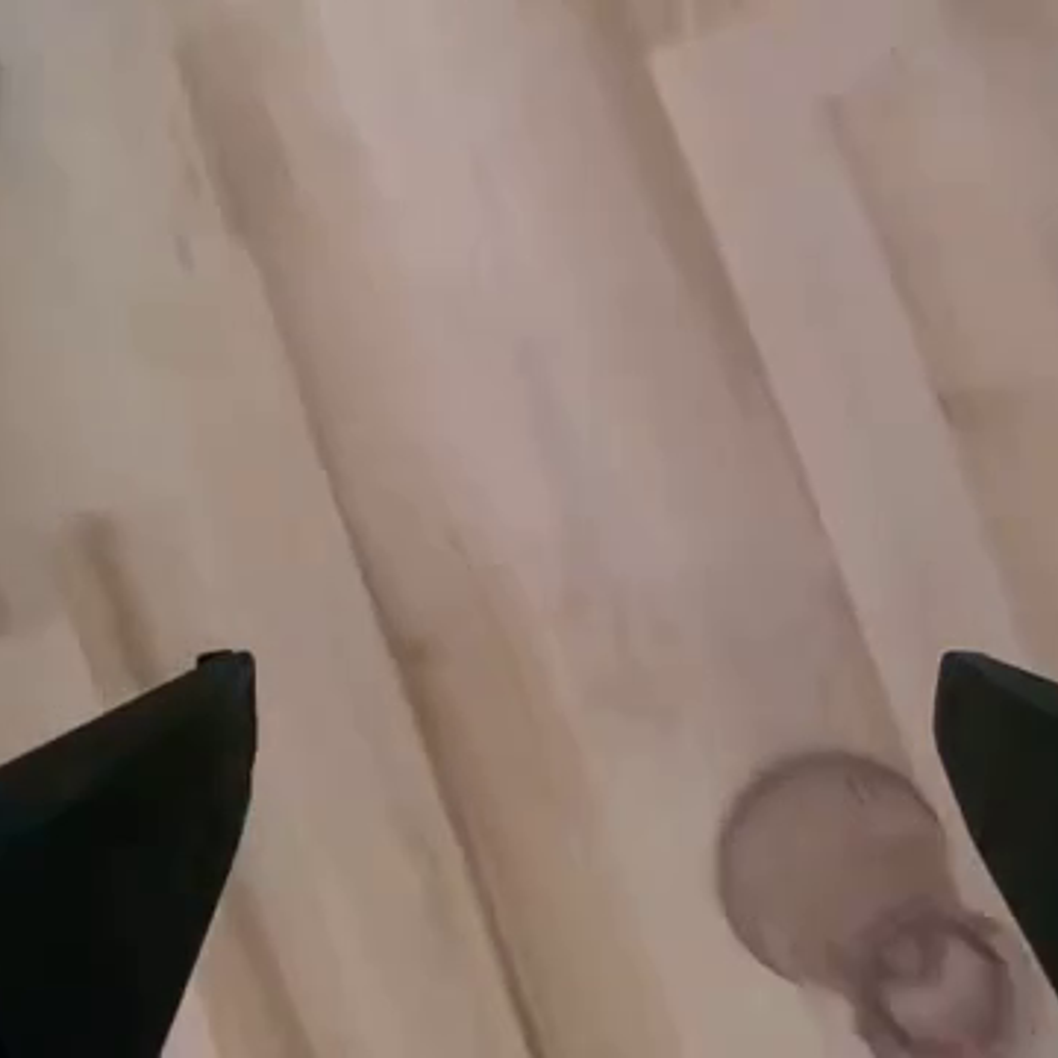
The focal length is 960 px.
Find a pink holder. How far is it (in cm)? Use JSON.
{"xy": [841, 880], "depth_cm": 28.9}
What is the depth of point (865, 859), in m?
0.289
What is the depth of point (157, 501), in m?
0.304
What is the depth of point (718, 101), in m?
0.300
